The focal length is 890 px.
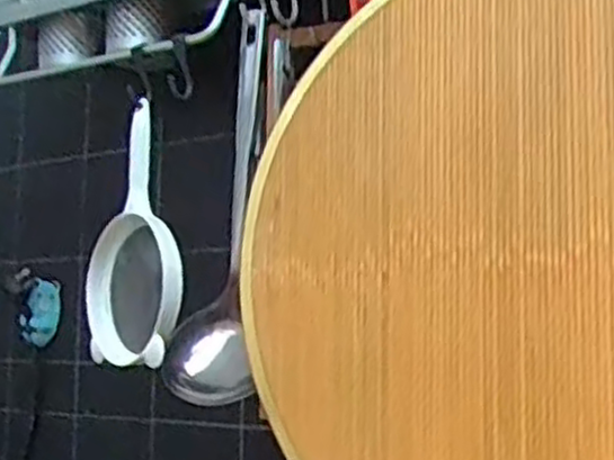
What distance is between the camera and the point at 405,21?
1.990 ft

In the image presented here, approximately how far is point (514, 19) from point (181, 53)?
0.280m

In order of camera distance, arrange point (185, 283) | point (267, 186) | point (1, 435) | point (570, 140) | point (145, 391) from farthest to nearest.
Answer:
point (1, 435) > point (145, 391) > point (185, 283) > point (267, 186) > point (570, 140)

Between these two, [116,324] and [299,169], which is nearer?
[299,169]

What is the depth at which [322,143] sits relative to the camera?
0.612m

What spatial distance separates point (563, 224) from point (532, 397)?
0.355 ft

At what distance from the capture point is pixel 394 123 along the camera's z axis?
23.52 inches

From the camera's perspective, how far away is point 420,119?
1.944ft

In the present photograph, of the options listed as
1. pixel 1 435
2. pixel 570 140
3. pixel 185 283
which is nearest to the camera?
pixel 570 140

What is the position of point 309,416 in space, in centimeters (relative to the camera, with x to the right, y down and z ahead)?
(0.1, 12.4, 59.2)

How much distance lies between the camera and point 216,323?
0.674m

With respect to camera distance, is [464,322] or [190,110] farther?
[190,110]

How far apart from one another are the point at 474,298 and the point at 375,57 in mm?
175

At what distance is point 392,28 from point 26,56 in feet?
1.441

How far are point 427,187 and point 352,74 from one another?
0.310 feet

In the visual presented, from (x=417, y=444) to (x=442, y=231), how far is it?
137mm

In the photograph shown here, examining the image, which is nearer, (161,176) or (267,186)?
(267,186)

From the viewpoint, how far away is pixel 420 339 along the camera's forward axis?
1.889 feet

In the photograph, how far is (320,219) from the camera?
23.99 inches

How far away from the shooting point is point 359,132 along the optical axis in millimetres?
605

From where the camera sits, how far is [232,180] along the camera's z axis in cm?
69.7

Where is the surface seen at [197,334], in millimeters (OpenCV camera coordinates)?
(-82, 79, 670)

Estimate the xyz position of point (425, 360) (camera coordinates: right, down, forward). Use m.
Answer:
(0.075, 0.083, 0.573)
